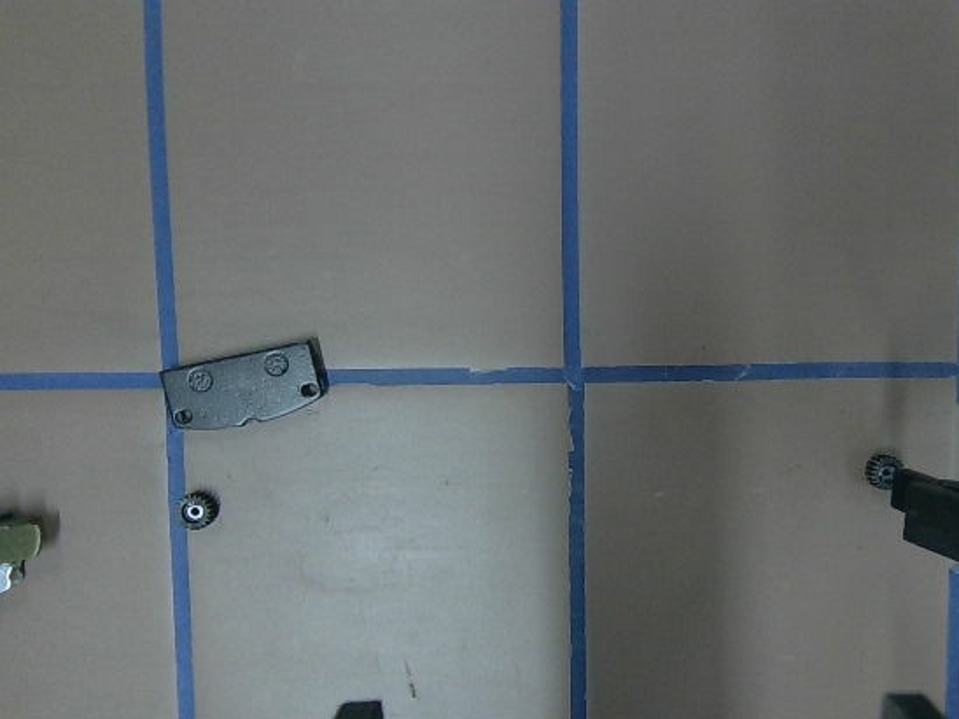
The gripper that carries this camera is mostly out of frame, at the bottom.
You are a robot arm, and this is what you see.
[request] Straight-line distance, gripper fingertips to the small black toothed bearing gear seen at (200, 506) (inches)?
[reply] 15.6
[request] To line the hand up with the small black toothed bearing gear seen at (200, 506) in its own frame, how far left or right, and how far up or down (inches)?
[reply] left 9.1 / down 1.1
